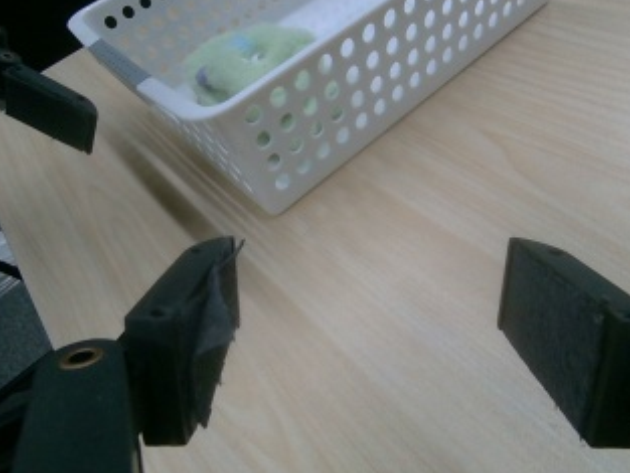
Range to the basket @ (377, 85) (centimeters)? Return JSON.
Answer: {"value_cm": 24.6}
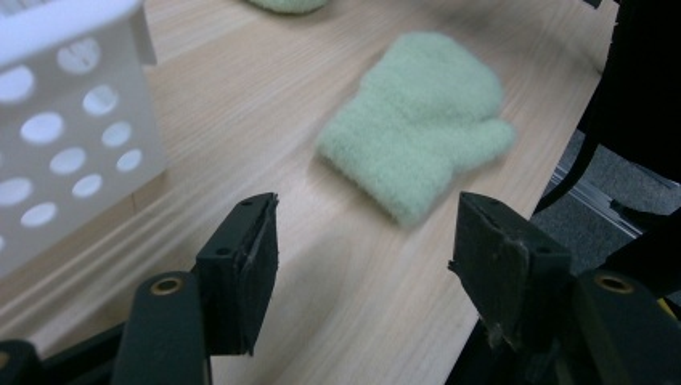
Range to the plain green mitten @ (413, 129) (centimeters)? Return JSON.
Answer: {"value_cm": 16.1}
